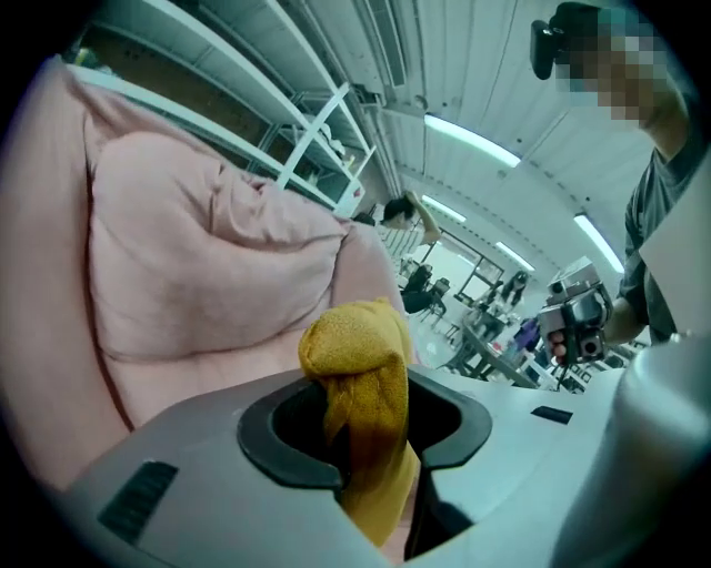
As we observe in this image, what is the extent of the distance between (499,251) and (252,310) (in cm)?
650.0

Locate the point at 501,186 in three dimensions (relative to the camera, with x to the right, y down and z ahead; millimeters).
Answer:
(2489, -1675, 2174)

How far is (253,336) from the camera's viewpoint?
0.206 m

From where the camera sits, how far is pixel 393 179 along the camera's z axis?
12.530ft

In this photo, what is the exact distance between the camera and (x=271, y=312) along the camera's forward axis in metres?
0.217

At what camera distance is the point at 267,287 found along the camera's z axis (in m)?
0.192

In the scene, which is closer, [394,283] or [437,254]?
[394,283]

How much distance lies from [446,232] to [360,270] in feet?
19.140

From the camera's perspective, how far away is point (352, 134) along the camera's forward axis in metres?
1.645

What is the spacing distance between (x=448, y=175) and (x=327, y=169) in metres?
2.542

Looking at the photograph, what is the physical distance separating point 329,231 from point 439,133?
314.3 cm

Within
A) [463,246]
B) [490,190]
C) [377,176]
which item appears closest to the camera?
[490,190]

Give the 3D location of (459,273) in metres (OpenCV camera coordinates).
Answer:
(3.401, -0.314, 5.200)

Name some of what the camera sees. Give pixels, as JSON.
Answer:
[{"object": "pillow", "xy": [211, 255]}]

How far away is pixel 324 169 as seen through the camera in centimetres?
222.1

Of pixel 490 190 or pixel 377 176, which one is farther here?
pixel 377 176

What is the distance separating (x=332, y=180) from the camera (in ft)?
7.281

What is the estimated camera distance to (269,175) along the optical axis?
5.244 ft
